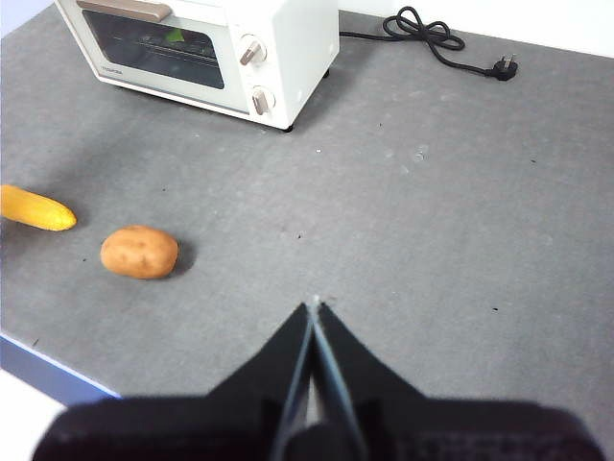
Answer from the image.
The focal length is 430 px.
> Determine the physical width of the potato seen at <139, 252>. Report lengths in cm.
That'd be about 6 cm.
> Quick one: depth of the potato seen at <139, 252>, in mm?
Approximately 503 mm.
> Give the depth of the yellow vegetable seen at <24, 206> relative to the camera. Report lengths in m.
It's about 0.57 m away.
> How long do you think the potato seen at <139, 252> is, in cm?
9 cm or so.
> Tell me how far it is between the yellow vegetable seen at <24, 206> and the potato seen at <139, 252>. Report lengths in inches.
It comes to 8 in.
